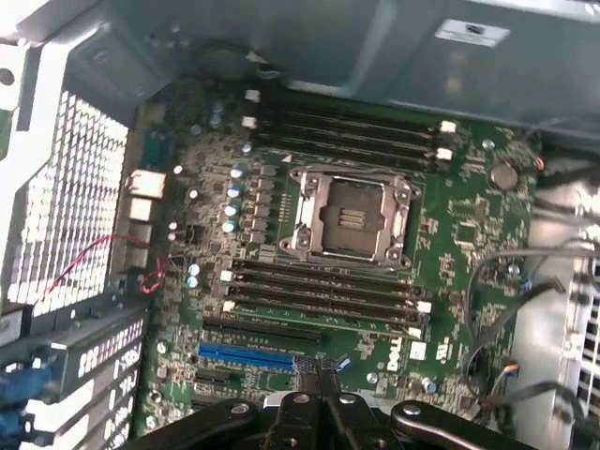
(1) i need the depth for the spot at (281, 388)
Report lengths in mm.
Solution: 289
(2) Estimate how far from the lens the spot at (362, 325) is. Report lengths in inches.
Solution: 11.4
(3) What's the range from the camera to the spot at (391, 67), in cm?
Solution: 23.3
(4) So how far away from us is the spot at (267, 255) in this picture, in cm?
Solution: 28.9
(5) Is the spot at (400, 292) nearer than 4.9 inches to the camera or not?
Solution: Nope
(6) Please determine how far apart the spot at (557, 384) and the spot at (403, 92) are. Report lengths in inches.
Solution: 10.7
